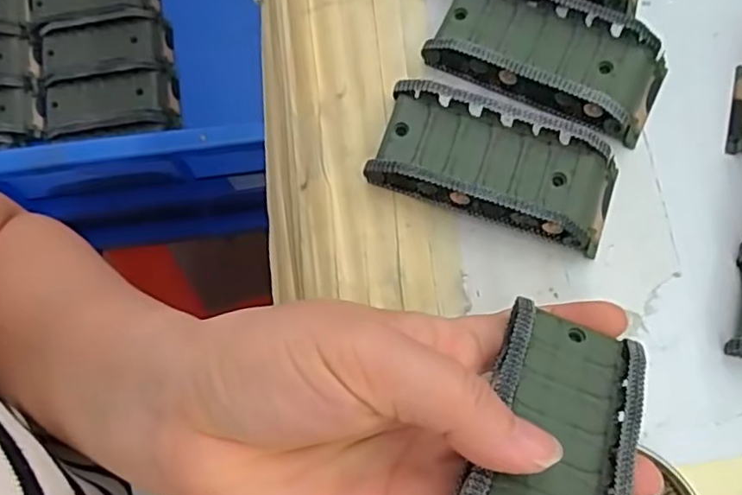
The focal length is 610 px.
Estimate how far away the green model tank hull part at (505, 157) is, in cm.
24.6
